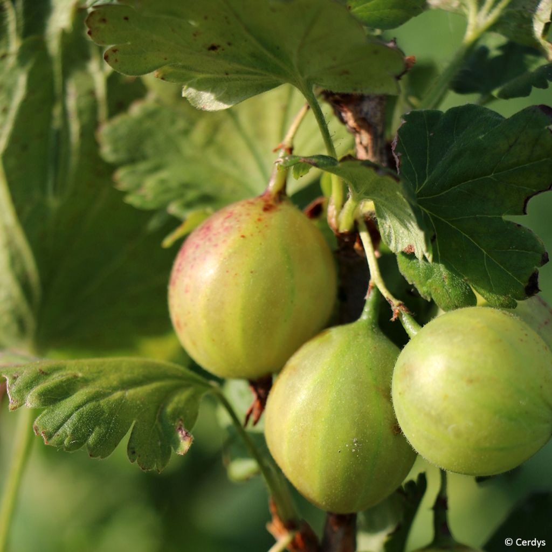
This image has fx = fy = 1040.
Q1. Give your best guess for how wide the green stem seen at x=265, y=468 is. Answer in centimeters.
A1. 0.2 cm.

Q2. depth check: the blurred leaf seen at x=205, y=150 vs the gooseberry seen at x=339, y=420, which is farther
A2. The blurred leaf.

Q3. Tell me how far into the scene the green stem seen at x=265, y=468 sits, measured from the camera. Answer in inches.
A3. 4.9 in.

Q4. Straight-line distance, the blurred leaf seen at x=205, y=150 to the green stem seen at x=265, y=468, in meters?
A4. 0.049 m.

